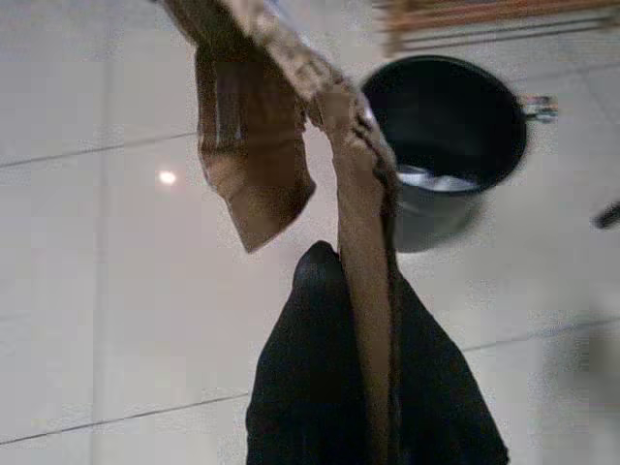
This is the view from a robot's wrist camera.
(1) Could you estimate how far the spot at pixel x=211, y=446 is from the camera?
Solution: About 60.5 cm
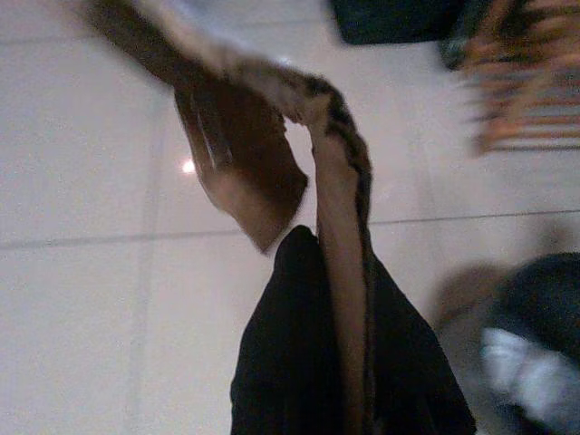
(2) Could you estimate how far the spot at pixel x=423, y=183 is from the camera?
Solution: About 72.5 cm
